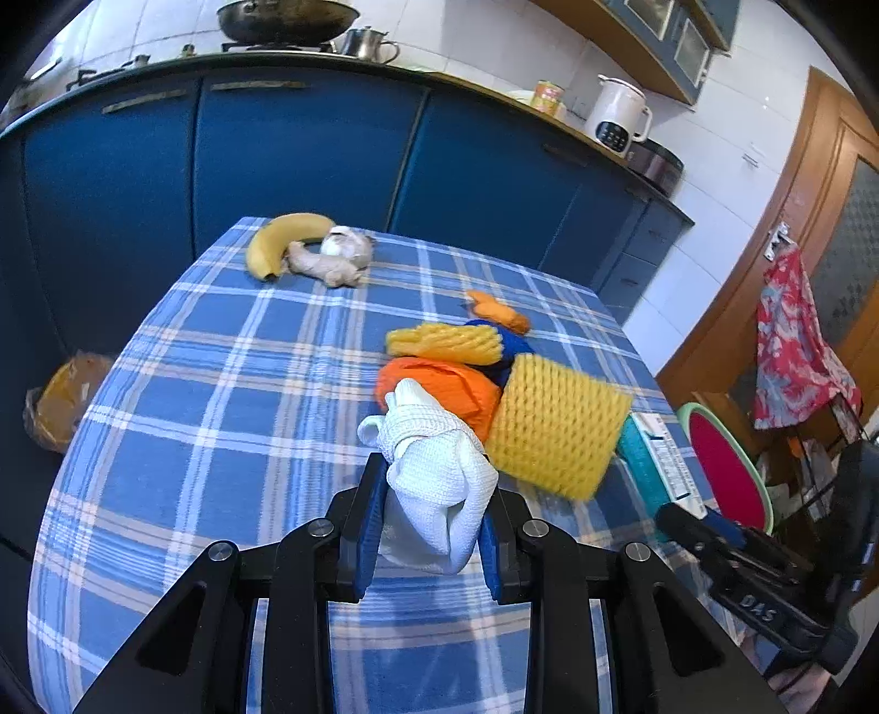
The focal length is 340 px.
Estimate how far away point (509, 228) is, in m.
0.751
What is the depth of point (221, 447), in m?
0.165
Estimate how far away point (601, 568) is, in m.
0.063
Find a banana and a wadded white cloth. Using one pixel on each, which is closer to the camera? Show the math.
Banana: at (267, 246), depth ≈ 27.7 cm
Wadded white cloth: at (440, 474), depth ≈ 8.7 cm
Comparison: 8.7 < 27.7
Answer: wadded white cloth
